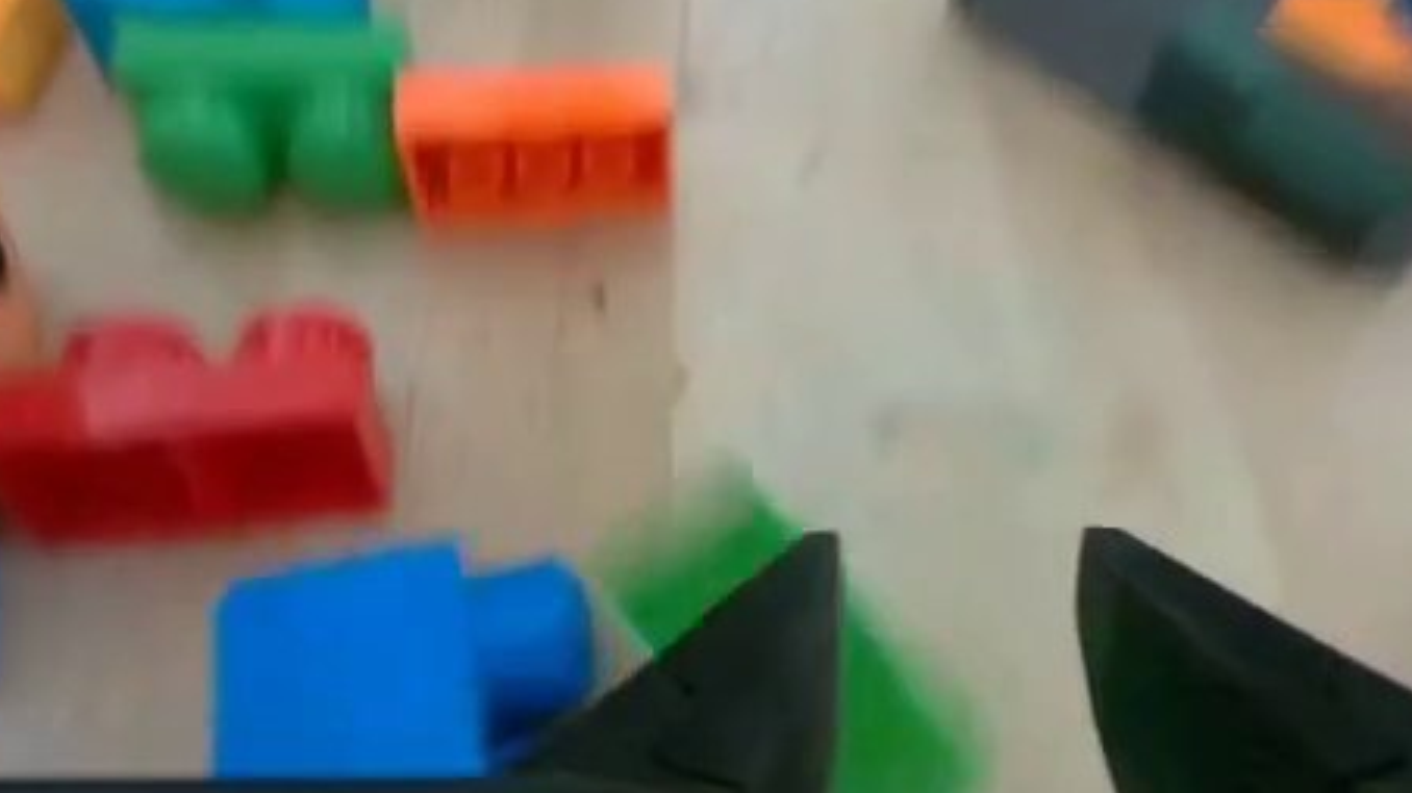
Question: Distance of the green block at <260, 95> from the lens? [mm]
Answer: 237 mm

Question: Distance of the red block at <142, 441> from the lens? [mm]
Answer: 179 mm

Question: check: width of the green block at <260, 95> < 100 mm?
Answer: yes

